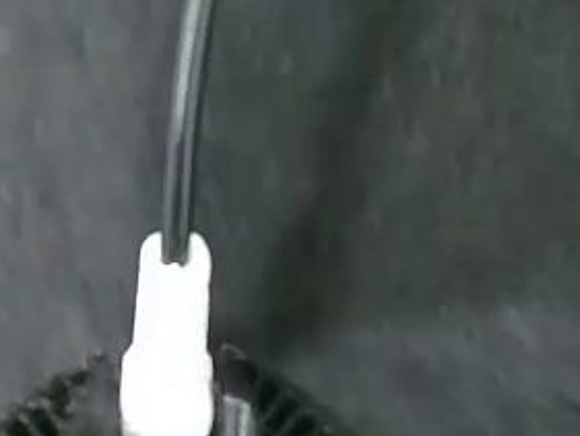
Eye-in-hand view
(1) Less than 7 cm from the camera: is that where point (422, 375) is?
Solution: nope
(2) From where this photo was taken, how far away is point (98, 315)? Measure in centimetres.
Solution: 12.6 cm
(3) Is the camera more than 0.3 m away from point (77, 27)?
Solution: nope
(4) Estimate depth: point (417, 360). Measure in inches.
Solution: 4.9 in
